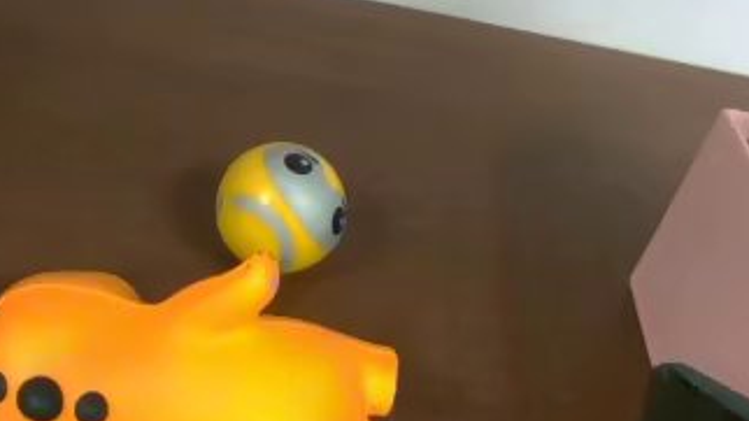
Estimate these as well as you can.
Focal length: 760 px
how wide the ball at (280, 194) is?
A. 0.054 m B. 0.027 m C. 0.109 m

A.

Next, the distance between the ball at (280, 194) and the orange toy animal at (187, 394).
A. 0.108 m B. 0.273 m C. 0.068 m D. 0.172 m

A.

